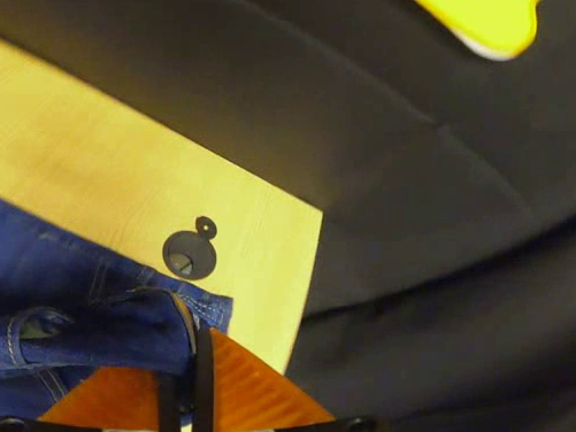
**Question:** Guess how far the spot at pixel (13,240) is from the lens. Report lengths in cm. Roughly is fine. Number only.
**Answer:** 25

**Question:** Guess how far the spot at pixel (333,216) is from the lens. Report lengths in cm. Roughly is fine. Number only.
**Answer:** 48

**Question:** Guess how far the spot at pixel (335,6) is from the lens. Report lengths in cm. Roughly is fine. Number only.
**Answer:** 19

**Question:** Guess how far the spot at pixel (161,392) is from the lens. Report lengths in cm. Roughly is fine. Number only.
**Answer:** 9

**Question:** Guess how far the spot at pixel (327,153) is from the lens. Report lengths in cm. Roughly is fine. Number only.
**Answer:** 35

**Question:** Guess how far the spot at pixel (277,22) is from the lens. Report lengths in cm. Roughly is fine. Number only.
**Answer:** 21

